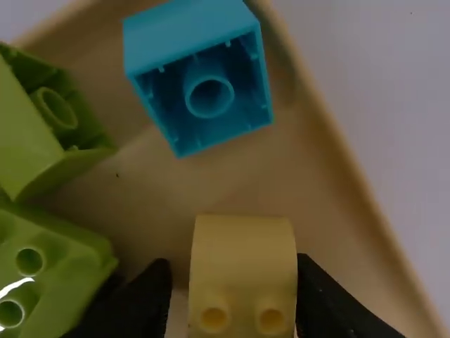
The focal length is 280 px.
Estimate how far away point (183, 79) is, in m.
0.076
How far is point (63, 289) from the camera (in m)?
0.078
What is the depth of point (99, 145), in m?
0.090
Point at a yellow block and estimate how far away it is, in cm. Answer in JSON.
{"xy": [243, 270], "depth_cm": 8.3}
